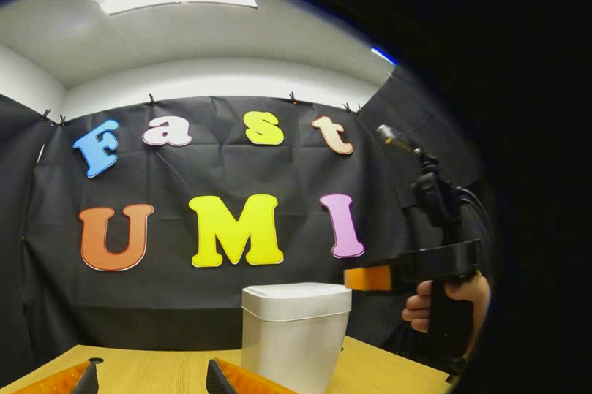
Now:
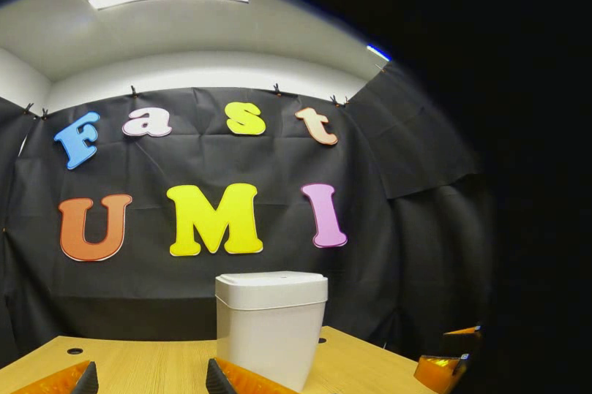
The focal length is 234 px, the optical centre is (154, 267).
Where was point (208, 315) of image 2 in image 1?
[232, 326]
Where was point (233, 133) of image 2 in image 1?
[253, 143]
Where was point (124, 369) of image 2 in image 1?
[145, 378]
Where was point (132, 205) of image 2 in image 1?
[154, 215]
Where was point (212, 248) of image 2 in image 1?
[234, 259]
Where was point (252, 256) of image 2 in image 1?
[273, 267]
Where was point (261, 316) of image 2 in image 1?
[288, 327]
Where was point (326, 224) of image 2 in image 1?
[344, 235]
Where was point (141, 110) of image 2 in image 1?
[160, 119]
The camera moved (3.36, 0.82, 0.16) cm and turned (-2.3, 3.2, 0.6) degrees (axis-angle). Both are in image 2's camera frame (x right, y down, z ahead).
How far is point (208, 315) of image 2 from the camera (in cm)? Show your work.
In image 1: (232, 326)
Lens distortion: too large to triangulate
Estimated depth: about 82.2 cm
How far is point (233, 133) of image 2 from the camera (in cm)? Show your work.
In image 1: (253, 143)
Lens distortion: too large to triangulate
Estimated depth: about 86.7 cm
